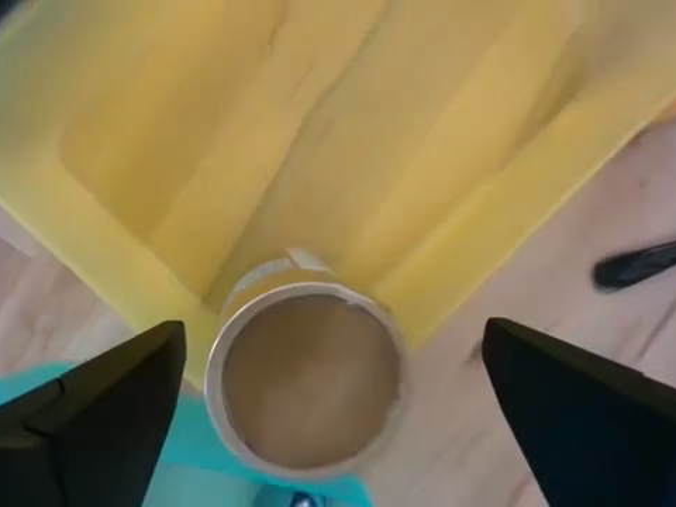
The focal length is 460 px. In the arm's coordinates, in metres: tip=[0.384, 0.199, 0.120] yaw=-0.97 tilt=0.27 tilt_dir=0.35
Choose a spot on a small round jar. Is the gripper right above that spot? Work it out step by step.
Small round jar: pixel (307, 379)
Where the gripper would land: (327, 322)
Gap right in the picture ≈ -0.005 m
Gap up in the picture ≈ -0.017 m
Picture right, in the arm's axes = (cos(yaw), sin(yaw)) = (cos(-0.97), sin(-0.97)) = (0.565, -0.825)
Picture up, in the arm's axes = (-sin(yaw), cos(yaw)) = (0.825, 0.565)
Move = gap right · picture right + gap up · picture up = -0.005 · (0.565, -0.825) + (-0.017) · (0.825, 0.565) = (-0.017, -0.005) m
New position = tip + move = (0.384, 0.199) + (-0.017, -0.005) = (0.367, 0.194) m
Length of the move = √((-0.017)² + (-0.005)²) = 0.018 m
Lined up (within 0.02 m)? 0.018 < 0.02, so yes
